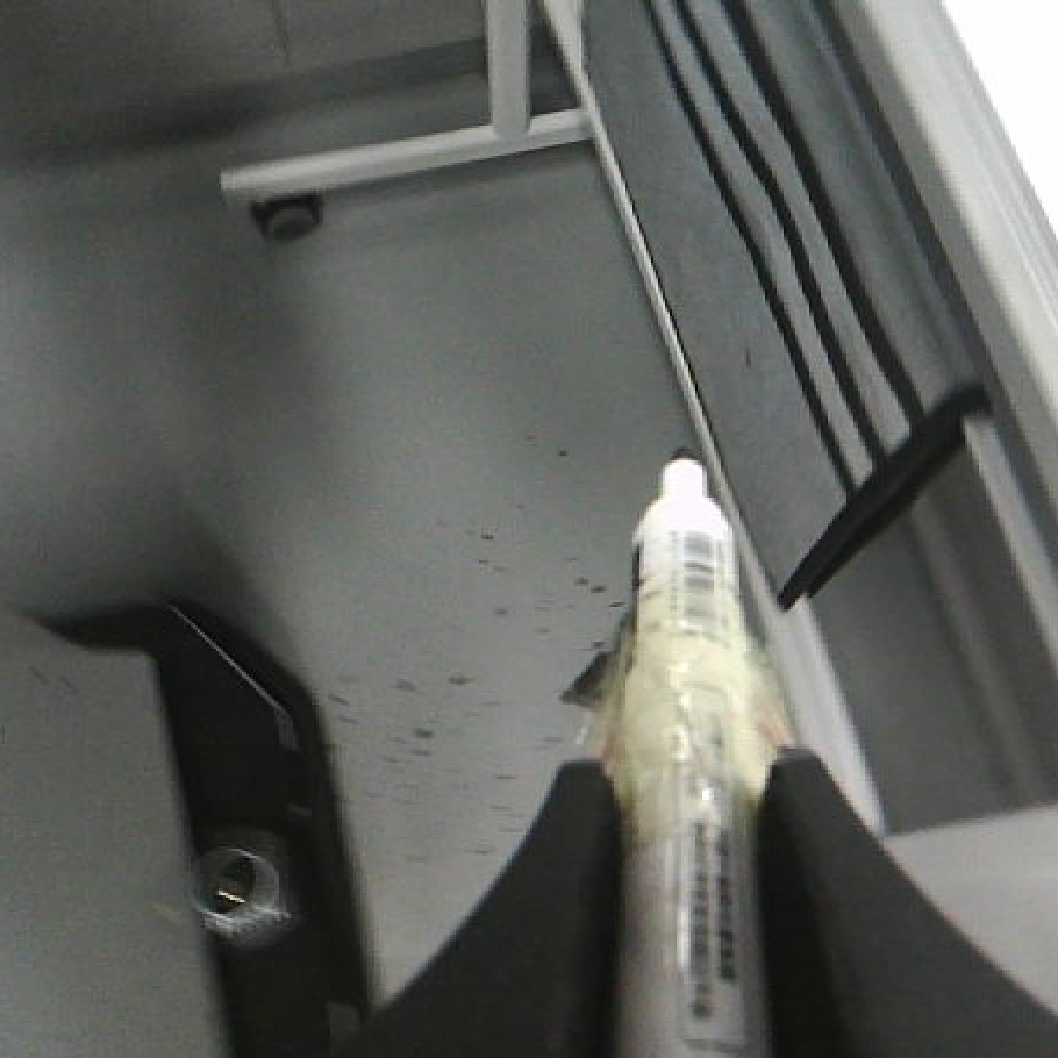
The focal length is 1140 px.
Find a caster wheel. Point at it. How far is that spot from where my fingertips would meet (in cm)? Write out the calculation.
Where the fingertips would meet: at (700, 842), depth ~ 11.7 cm
Caster wheel: at (282, 219), depth ~ 117.4 cm
Ahead = object depth - fingertip depth = 117.4 - 11.7 = 105.7 cm
Right of the fingertips ~ -42.2 cm
Down from the fingertips ~ -35.3 cm
Total distance = sqrt(ahead**2 + right**2 + down**2) = sqrt(105.7**2 + (-42.2)**2 + (-35.3)**2) = 119.2 cm
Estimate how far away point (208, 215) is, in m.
1.167
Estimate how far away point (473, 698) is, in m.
1.039
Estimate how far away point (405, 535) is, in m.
1.086
